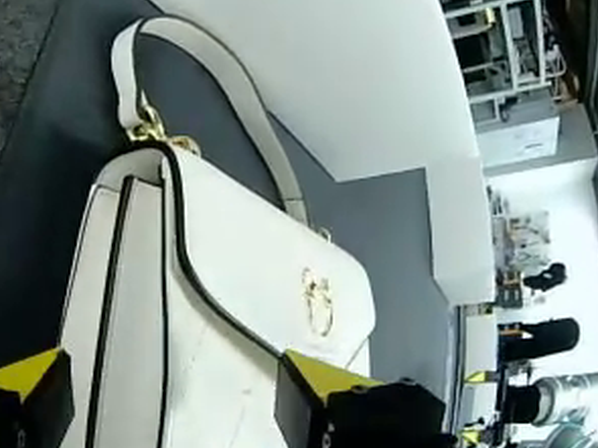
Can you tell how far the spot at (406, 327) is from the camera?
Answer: 67.0 centimeters
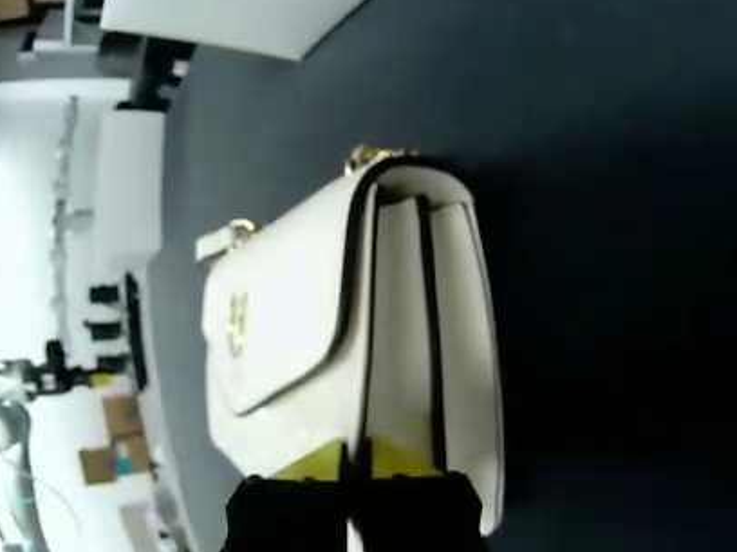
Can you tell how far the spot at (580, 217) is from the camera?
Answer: 11.3 centimeters
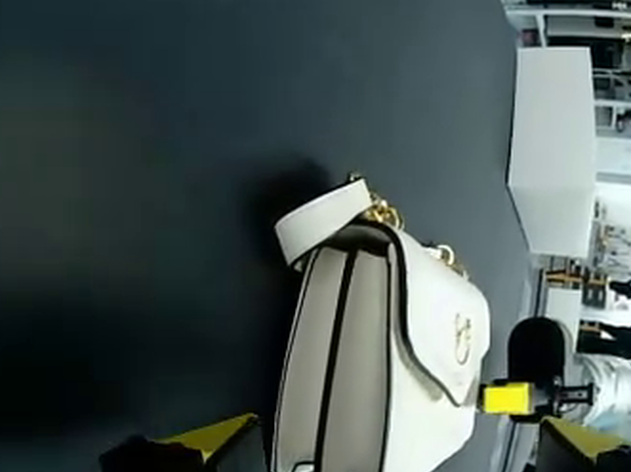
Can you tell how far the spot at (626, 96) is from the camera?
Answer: 301.7 centimeters
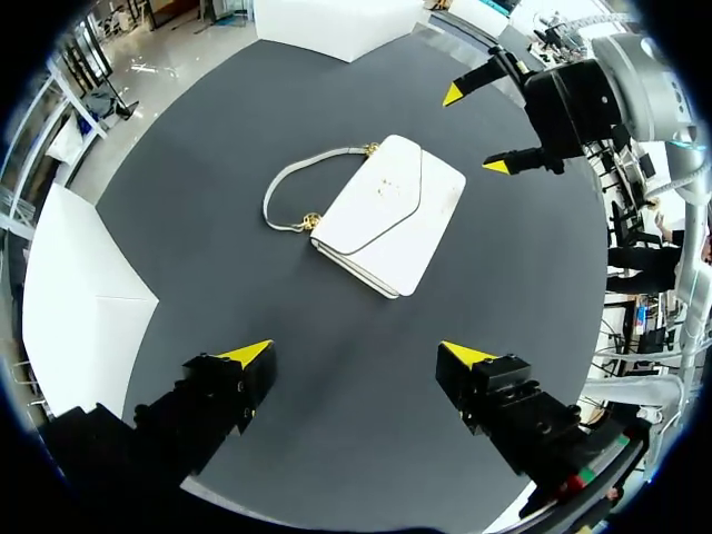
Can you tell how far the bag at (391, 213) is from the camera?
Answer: 27.4 centimeters
